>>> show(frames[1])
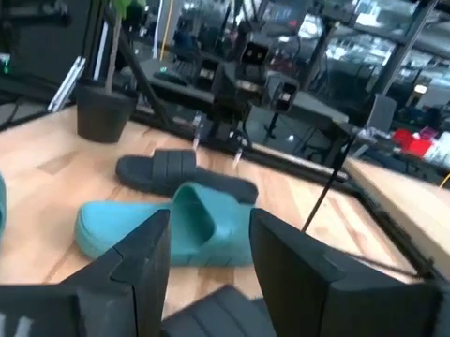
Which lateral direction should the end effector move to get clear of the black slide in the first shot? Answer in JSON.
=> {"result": "right"}
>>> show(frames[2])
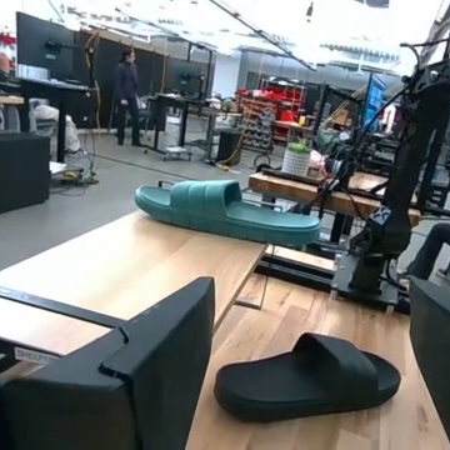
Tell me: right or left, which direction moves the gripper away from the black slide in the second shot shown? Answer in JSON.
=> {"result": "left"}
